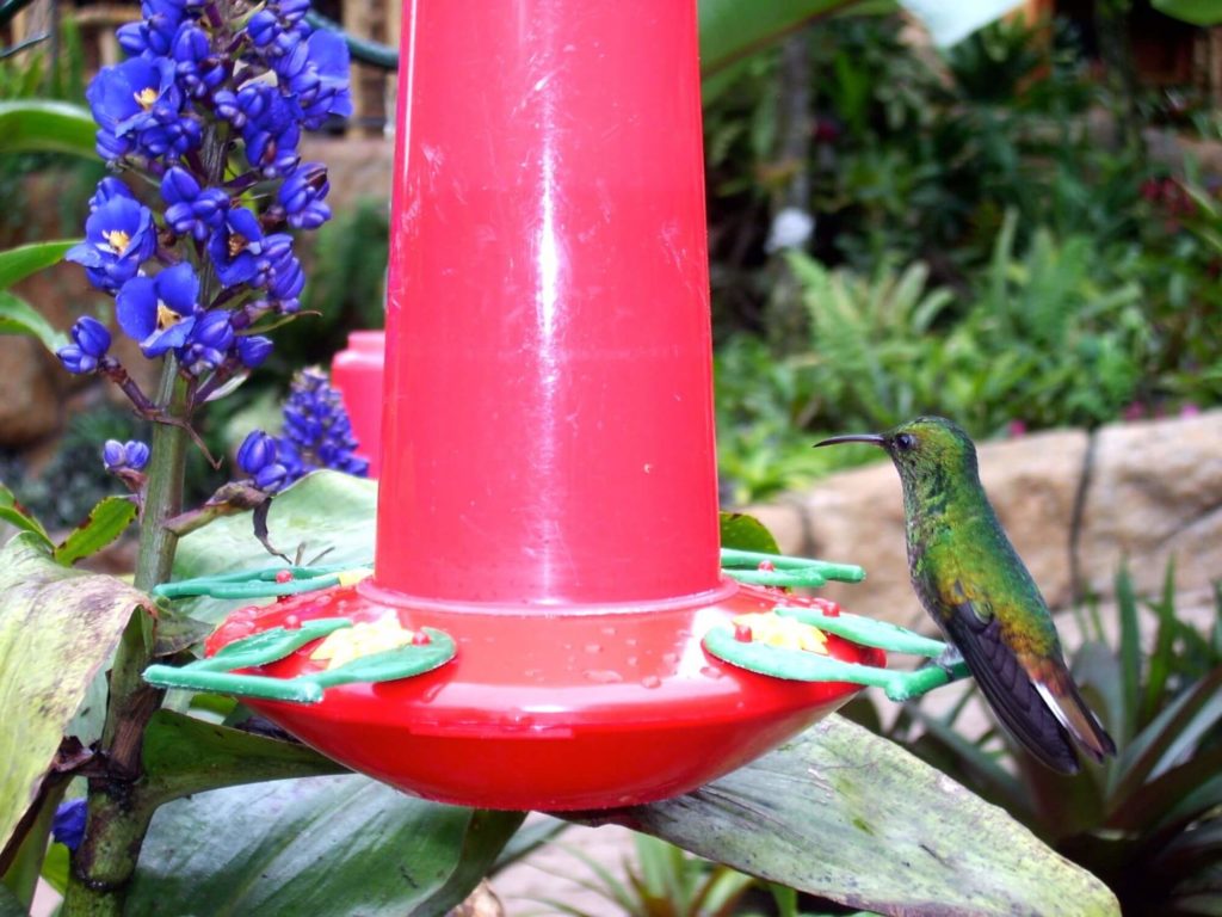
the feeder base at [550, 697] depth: 21.0 inches.
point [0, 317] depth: 27.7 inches.
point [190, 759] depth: 24.1 inches.
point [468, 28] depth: 23.5 inches.
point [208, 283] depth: 24.4 inches.
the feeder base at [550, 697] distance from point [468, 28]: 7.4 inches.
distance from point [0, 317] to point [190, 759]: 7.0 inches.
